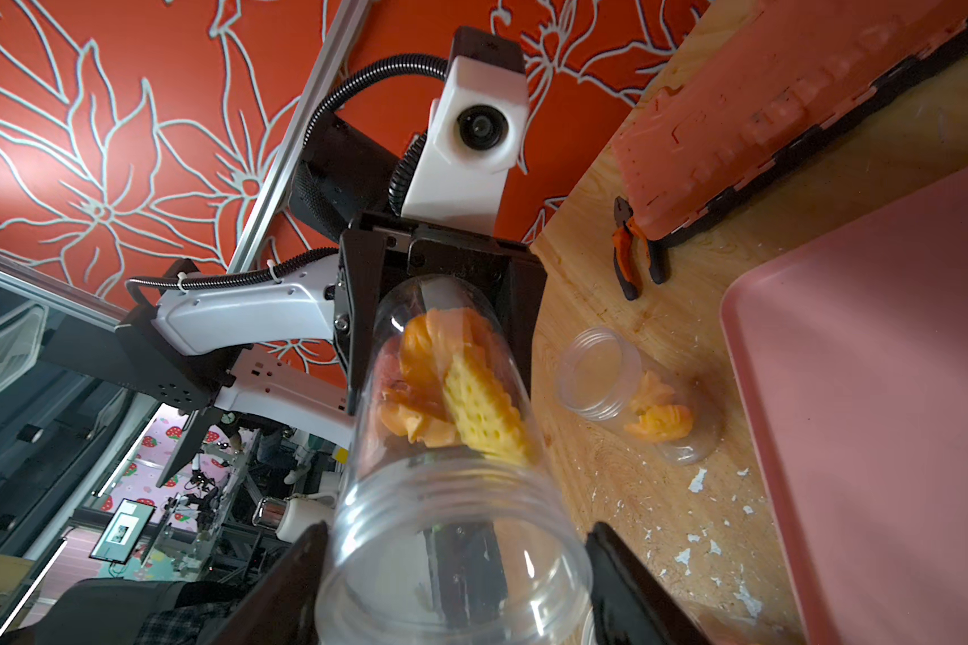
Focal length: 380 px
> If the camera were rotated 180 degrees about its viewing axis, would the jar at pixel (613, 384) appear to the left of the gripper?
yes
> Pushing it away from the image centre, which direction does the pink tray at pixel (869, 327) go: right or left?
right
> If you push the jar sideways from its right side, as seen from the camera, does it move toward the gripper or away from the gripper?
toward the gripper
> Seen through the front of a slide of this image, which side holds the pink tray at pixel (869, 327), left or right?
right
